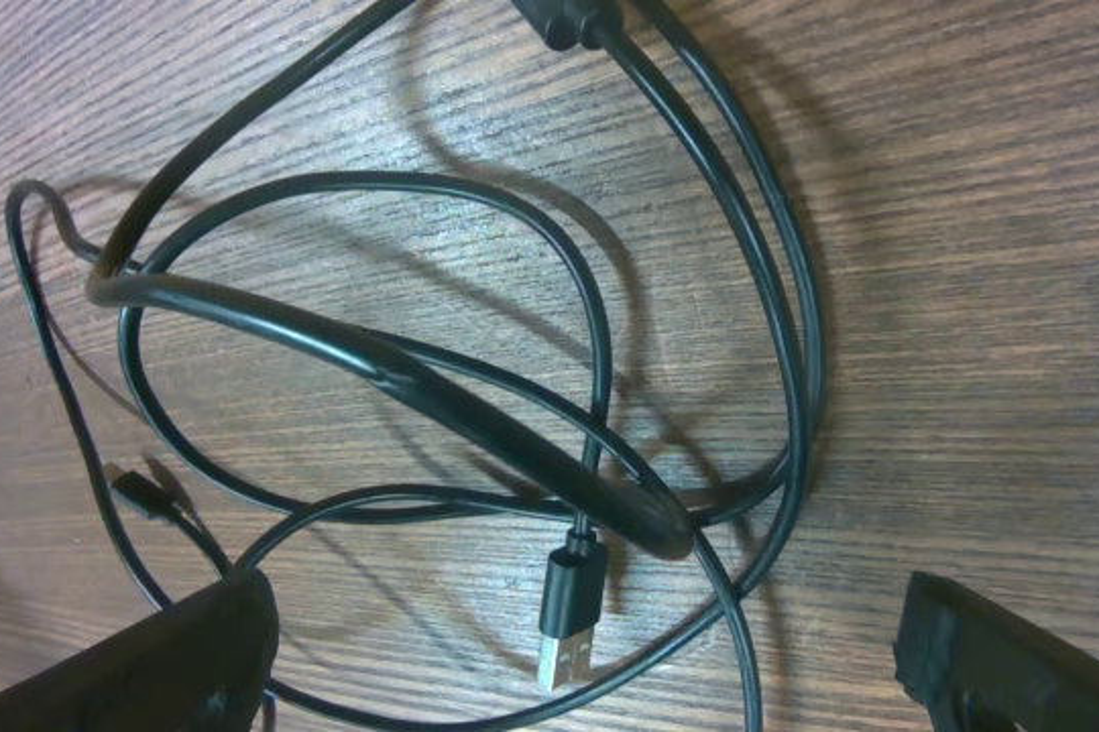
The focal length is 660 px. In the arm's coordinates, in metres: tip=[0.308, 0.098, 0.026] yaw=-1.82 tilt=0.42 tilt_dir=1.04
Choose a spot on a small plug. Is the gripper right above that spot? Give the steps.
Small plug: pixel (579, 560)
Spot straight below the gripper: (677, 487)
Error right in the image ≈ -0.015 m
Error up in the image ≈ -0.013 m
Image right, in the arm's axes = (cos(yaw), sin(yaw)) = (cos(-1.82), sin(-1.82)) = (-0.247, -0.969)
Image up, in the arm's axes = (-sin(yaw), cos(yaw)) = (0.969, -0.247)
Move = error right × image right + error up × image up = -0.015 × (-0.247, -0.969) + (-0.013) × (0.969, -0.247) = (-0.009, 0.018) m
Target = tip + move = (0.308, 0.098) + (-0.009, 0.018) = (0.299, 0.116) m
Distance to move = √((-0.009)² + 0.018²) = 0.02012 m
Lined up (within 0.02 m)? 0.02012 ≥ 0.02, so no
